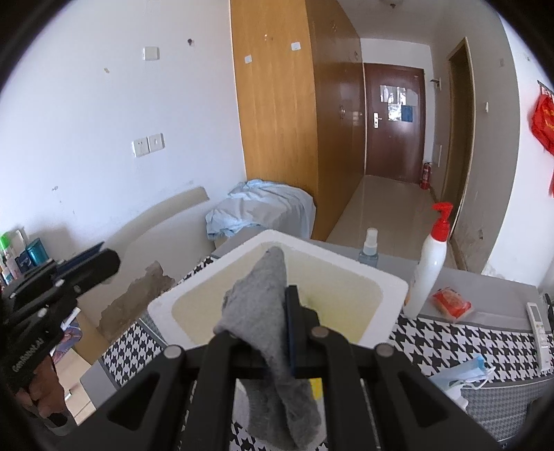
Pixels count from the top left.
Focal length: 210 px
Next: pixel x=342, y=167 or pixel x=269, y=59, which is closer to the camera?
pixel x=269, y=59

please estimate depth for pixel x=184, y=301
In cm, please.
17.9 centimetres

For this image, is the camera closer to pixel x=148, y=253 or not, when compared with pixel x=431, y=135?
yes

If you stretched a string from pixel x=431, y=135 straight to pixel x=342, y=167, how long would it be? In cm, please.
219.7 centimetres

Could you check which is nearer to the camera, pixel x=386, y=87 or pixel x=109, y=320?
pixel x=109, y=320

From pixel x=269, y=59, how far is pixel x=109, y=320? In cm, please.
180.8 centimetres

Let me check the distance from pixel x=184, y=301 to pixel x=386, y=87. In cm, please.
383.0 centimetres

